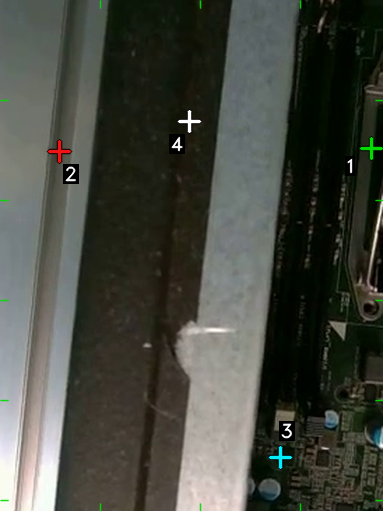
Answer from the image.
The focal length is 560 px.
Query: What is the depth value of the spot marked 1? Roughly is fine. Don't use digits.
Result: twenty centimetres
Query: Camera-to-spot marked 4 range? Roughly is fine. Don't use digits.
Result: six centimetres
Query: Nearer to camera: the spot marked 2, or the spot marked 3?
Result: the spot marked 3
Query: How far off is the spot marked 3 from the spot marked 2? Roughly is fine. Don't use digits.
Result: fifteen centimetres
